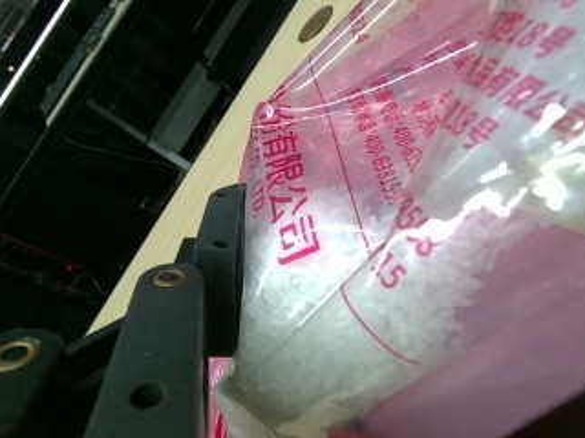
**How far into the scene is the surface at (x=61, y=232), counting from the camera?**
163.1 centimetres or so.

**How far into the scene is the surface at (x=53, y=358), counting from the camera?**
5.5 centimetres or so.

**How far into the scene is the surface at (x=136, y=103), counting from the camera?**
154.4 centimetres or so.

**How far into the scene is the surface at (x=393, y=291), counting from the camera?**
6.4 centimetres or so.

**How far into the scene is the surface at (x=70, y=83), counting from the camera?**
105.8 centimetres or so.

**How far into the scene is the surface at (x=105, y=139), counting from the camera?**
164.6 centimetres or so.

